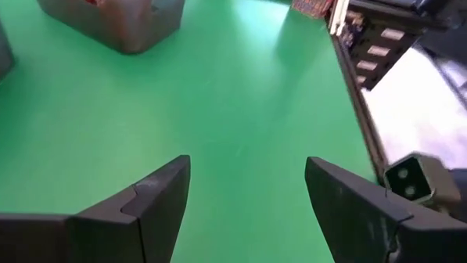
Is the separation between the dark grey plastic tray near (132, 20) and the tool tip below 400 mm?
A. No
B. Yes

B

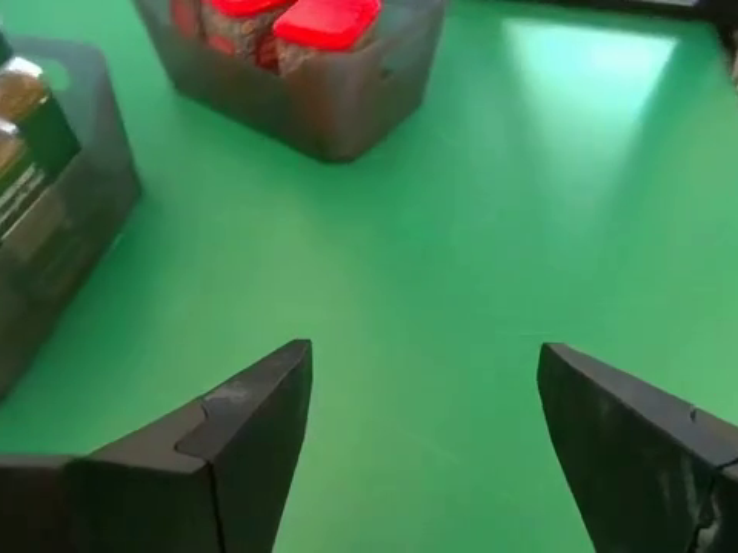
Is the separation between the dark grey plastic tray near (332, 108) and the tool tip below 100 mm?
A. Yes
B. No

B

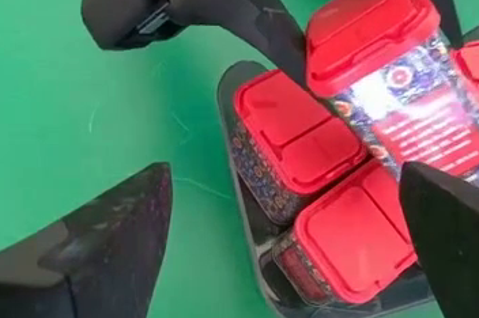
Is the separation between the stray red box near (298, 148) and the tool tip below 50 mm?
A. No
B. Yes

A

